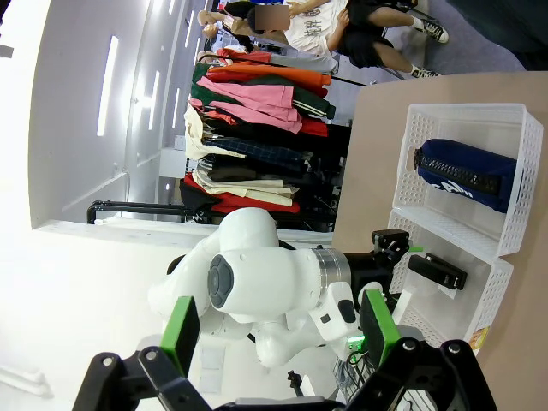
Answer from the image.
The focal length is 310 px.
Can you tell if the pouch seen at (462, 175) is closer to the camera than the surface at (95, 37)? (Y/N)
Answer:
Y.
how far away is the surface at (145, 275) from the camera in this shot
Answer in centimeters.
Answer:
185.7 cm.
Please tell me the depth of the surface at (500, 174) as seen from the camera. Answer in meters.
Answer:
0.338 m.
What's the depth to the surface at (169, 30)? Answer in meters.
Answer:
4.788 m.
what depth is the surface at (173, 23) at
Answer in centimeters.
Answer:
488.9 cm.
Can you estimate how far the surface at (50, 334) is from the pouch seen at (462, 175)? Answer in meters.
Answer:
2.692 m.
